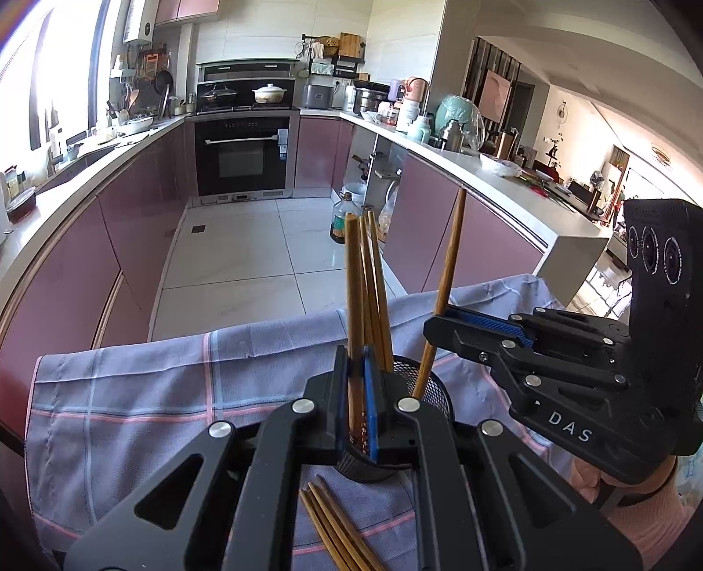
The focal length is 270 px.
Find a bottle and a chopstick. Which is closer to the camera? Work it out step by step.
Bottle: at (345, 205), depth ≈ 170.5 cm
Chopstick: at (450, 262), depth ≈ 15.6 cm
Comparison: 15.6 < 170.5
Closer: chopstick
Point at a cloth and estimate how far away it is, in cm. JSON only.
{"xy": [154, 399], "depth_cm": 20.9}
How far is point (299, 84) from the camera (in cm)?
195.7
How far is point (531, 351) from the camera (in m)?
0.101
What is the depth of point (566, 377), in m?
0.079
